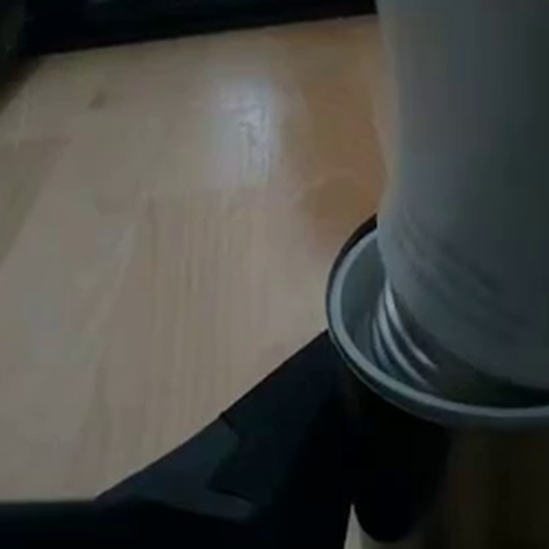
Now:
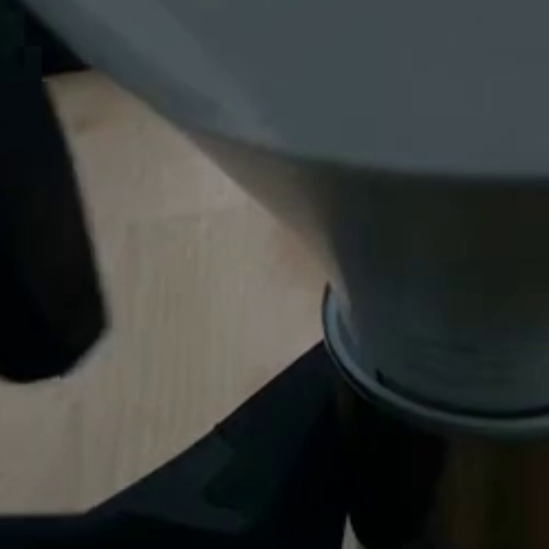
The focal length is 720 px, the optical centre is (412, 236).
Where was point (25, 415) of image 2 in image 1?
[49, 389]
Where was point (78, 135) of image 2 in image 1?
[92, 109]
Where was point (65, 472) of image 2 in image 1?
[91, 446]
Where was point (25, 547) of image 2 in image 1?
on the gripper
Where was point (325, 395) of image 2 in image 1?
on the gripper
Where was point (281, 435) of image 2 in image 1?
on the gripper
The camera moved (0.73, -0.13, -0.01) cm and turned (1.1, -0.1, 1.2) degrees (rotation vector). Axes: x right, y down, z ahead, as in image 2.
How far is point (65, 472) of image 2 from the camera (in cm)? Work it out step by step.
In image 1: (91, 446)
Lens distortion: small
Without the rotation = (91, 446) rotated by (-1.1, 0.1, -1.2) degrees = (95, 468)
Parallax in x = 95 − 65 = 30 px
Pixels from centre = 95 − 412 = -317 px
Depth = (focal length × move right − pixels from centre × move ahead) / parallax = (720 × 0.73 − (-317) × (-0.01)) / 30 = (525.6 − 3.17) / 30 = 522.43 / 30 = 17.4 cm
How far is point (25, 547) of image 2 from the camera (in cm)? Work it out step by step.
In image 1: it moves with the camera, so can't triangulate
Depth ≈ 3.6 cm
